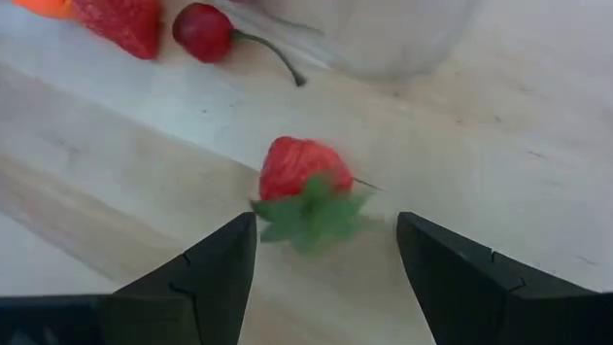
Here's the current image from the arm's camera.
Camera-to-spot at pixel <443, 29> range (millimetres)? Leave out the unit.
105
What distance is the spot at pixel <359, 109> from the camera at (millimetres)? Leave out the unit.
114
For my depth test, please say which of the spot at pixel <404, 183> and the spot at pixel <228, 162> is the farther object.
spot at pixel <228, 162>
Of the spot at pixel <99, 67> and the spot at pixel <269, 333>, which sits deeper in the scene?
spot at pixel <99, 67>
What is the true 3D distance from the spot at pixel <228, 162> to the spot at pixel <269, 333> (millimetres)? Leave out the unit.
70
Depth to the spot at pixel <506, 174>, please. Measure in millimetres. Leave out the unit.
100
